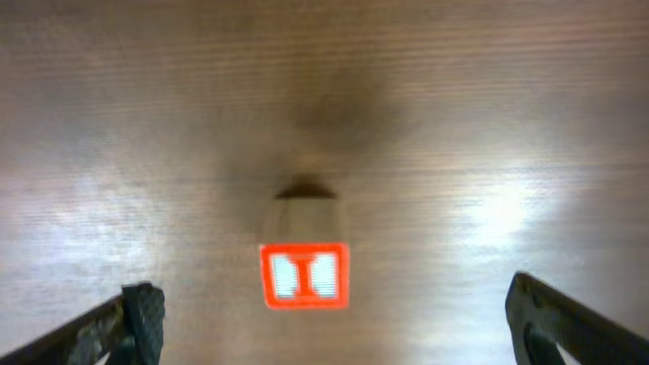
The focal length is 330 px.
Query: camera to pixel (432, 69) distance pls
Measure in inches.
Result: 4.2 inches.
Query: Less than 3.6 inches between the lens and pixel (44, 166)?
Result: no
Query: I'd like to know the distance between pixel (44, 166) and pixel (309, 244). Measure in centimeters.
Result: My estimate is 10.6 centimeters.
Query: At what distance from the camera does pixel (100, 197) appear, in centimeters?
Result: 12.9 centimeters.
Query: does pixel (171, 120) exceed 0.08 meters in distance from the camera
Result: yes
